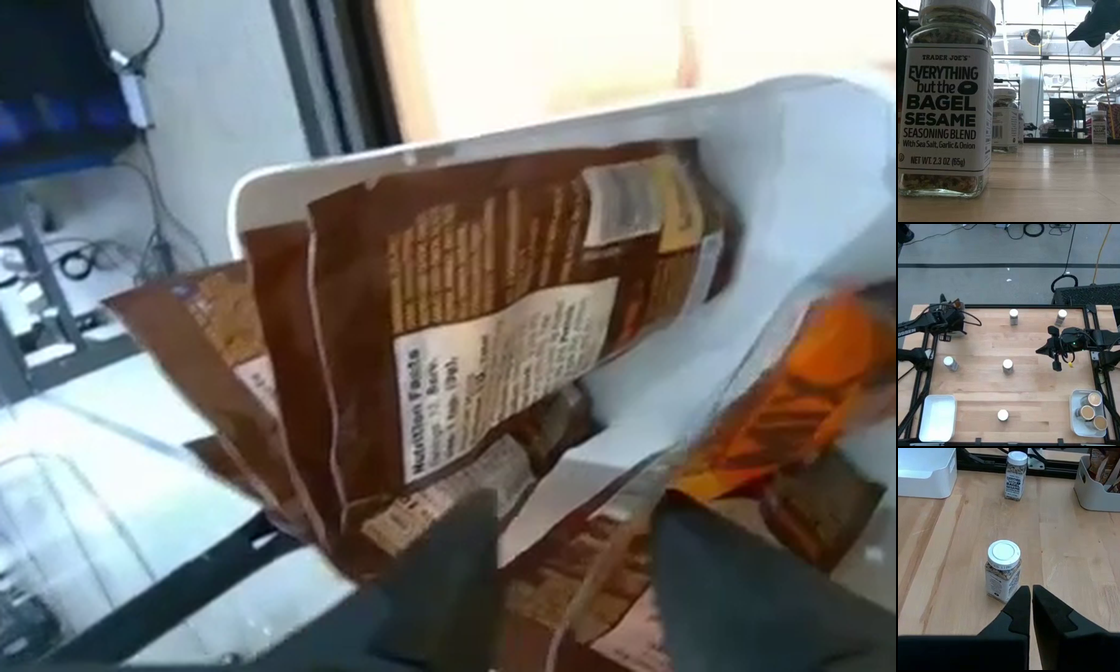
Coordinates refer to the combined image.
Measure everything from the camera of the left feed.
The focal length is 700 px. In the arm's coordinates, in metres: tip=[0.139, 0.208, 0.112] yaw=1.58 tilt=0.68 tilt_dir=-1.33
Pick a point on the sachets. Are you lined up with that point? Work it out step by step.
Sachets: at (496, 324)
Spot straight below the gripper: (823, 302)
Gap right in the image: about -0.048 m
Gap up in the image: about 0.008 m, ignoring height (the point only appears below the landing spot because of the viewpoint)
Image right, in the arm's axes = (cos(yaw), sin(yaw)) = (cos(1.58), sin(1.58)) = (-0.009, 1.000)
Image up, in the arm's axes = (-sin(yaw), cos(yaw)) = (-1.000, -0.009)
Move = gap right * image right + gap up * image up = -0.048 * (-0.009, 1.000) + 0.008 * (-1.000, -0.009) = (-0.008, -0.048) m
New position = tip + move = (0.139, 0.208) + (-0.008, -0.048) = (0.131, 0.160) m
Distance to move = sqrt((-0.008)^2 + (-0.048)^2) = 0.049 m
Lined up (within 0.02 m)? 0.049 >= 0.02, so no
